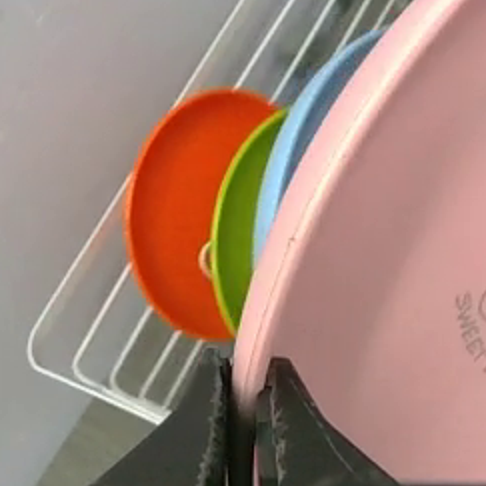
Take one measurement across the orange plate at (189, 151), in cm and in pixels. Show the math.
Actual size ≈ 13.4 cm
Opposite edges: (167, 321), (213, 90)
Size in pixels = √((213 - 167)² + (321 - 90)²) = 236 px
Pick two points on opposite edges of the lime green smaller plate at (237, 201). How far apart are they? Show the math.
Actual size ≈ 9.1 cm
Opposite edges: (219, 307), (255, 131)
Size in pixels = √((255 - 219)² + (307 - 131)²) = 180 px
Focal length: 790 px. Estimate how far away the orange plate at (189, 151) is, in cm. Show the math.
Distance from the camera = focal length × actual size / size in pixels = 790 × 13.4 / 236 = 44.9 cm
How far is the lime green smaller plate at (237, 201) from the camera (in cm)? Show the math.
Distance from the camera = focal length × actual size / size in pixels = 790 × 9.1 / 180 = 39.9 cm
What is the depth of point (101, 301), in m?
0.549
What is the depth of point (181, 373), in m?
0.512
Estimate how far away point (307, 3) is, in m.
0.599
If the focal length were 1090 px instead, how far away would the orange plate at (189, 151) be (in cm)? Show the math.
Distance from the camera = focal length × actual size / size in pixels = 1090 × 13.4 / 236 = 61.9 cm
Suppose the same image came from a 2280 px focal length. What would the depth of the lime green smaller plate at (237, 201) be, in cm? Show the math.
Distance from the camera = focal length × actual size / size in pixels = 2280 × 9.1 / 180 = 115.3 cm
